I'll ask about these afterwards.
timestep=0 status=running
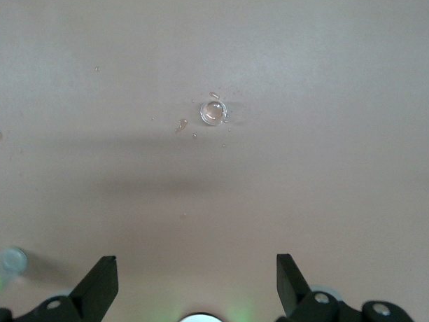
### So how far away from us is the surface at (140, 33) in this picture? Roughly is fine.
~56 cm

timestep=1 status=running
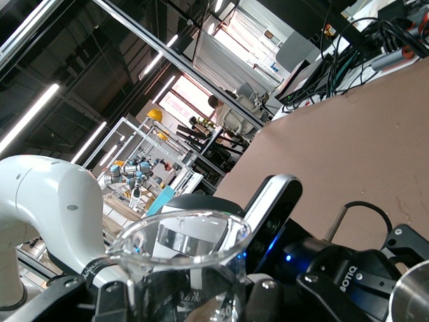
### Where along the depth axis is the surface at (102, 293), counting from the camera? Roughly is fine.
~10 cm

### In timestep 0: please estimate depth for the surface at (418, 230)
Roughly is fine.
~64 cm

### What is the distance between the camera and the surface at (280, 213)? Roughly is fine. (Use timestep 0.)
~64 cm

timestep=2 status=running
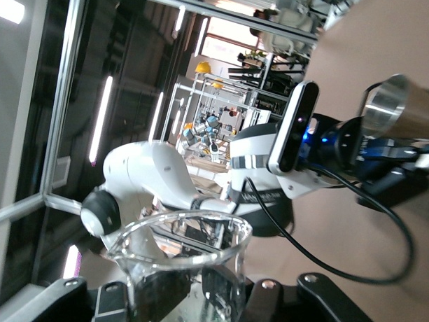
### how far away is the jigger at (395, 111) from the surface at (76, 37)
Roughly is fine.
~150 cm

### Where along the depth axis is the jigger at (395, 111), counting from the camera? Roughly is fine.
~20 cm

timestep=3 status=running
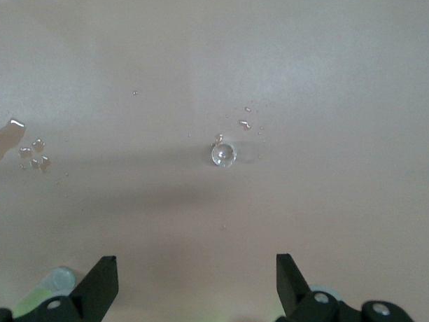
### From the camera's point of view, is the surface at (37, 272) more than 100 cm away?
Nope

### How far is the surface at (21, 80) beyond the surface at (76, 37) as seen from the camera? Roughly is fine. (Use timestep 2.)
~107 cm

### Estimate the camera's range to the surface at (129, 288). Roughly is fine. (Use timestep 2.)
~10 cm

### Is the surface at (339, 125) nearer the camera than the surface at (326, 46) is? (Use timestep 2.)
Yep

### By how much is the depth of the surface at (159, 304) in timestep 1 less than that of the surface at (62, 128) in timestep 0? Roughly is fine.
51 cm

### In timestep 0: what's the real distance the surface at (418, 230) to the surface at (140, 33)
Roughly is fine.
~77 cm

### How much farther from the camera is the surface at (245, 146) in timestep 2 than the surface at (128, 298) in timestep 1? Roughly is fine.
23 cm

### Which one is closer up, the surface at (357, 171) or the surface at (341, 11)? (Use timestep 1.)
The surface at (357, 171)

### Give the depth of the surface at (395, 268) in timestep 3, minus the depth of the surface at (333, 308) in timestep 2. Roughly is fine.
56 cm

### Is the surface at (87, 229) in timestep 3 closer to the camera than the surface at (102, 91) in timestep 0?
Nope

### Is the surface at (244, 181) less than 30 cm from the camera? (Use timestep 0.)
Nope

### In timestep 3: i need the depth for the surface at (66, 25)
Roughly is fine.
~59 cm

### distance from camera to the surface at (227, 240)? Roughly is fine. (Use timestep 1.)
~13 cm

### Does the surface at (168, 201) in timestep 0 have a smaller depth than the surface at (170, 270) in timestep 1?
Nope

